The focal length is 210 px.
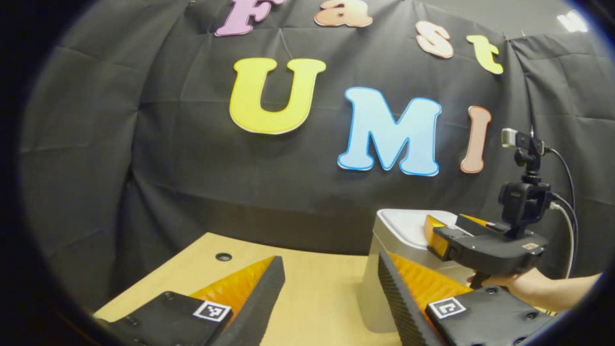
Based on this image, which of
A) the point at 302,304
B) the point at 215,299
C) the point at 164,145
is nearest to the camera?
the point at 215,299

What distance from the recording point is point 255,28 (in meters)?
0.68

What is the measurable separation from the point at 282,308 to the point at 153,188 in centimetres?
84.2

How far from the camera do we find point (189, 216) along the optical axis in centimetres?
81.6

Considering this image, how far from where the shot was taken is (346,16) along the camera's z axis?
2.162 ft

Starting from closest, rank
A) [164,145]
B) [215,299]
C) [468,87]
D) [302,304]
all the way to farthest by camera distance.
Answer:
[215,299], [302,304], [468,87], [164,145]

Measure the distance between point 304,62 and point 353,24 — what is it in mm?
326

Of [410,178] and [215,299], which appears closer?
[215,299]

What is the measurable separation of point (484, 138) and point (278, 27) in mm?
1032

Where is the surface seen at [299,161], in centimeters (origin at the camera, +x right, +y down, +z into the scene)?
(-3.0, -4.5, 72.9)

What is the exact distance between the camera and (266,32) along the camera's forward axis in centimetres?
68.4

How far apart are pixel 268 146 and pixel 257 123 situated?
0.11 metres

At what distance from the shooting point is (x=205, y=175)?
0.77 meters

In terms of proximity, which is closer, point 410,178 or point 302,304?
point 302,304

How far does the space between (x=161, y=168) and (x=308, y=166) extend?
0.69 meters

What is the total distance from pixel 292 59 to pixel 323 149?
0.42 m

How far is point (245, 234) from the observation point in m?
0.80

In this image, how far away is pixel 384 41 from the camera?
2.119ft

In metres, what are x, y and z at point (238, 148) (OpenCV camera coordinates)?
(-0.259, -0.101, 0.740)

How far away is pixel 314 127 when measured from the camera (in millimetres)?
709

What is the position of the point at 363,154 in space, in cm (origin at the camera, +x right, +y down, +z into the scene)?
(19.7, -7.4, 71.0)

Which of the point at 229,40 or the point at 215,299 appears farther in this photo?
the point at 229,40

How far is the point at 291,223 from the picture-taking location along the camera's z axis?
0.77m
